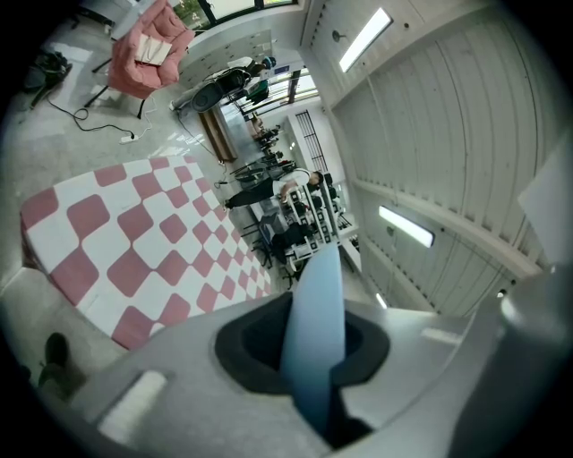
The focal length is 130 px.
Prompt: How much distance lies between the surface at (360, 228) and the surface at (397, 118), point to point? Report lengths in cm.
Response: I get 310.1 centimeters.

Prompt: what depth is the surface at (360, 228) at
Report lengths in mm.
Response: Roughly 3915 millimeters.

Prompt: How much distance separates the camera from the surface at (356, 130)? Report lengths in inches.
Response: I'd estimate 93.5 inches.

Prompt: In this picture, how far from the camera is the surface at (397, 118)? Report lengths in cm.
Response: 131.6 centimeters, roughly.

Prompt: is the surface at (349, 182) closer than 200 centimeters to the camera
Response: no

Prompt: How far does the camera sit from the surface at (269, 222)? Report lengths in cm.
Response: Its depth is about 205.7 centimeters.

